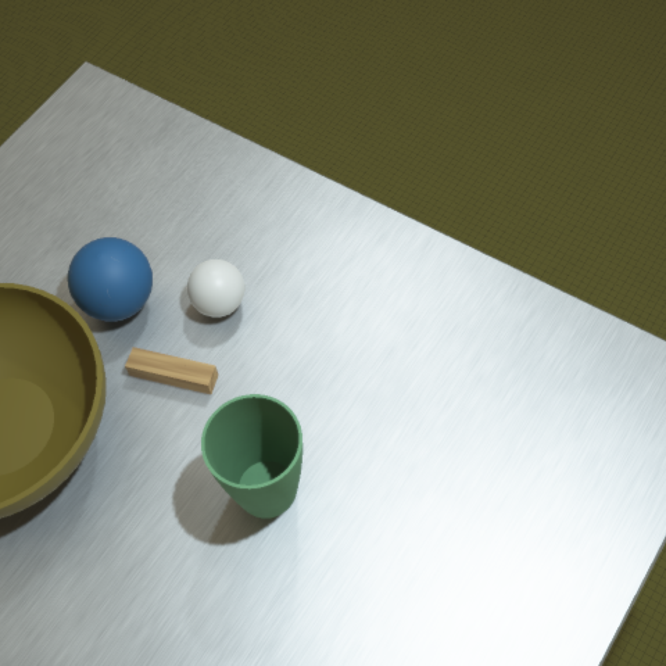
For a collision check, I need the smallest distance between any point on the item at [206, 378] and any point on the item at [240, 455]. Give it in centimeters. approximately 6.0 centimeters
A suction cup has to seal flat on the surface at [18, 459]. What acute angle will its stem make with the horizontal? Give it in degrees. approximately 89°
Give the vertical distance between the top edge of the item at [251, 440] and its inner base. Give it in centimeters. approximately 8.1 centimeters
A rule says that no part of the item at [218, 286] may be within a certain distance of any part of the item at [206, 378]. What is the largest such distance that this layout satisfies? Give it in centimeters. approximately 3.7 centimeters
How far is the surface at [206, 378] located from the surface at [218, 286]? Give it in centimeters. approximately 6.7 centimeters
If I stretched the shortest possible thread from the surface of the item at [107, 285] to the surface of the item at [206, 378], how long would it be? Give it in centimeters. approximately 2.3 centimeters
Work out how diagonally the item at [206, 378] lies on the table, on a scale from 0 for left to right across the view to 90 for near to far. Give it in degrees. approximately 15°
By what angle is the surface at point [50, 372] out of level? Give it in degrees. approximately 27°
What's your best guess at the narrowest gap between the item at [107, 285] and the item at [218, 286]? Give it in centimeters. approximately 2.6 centimeters
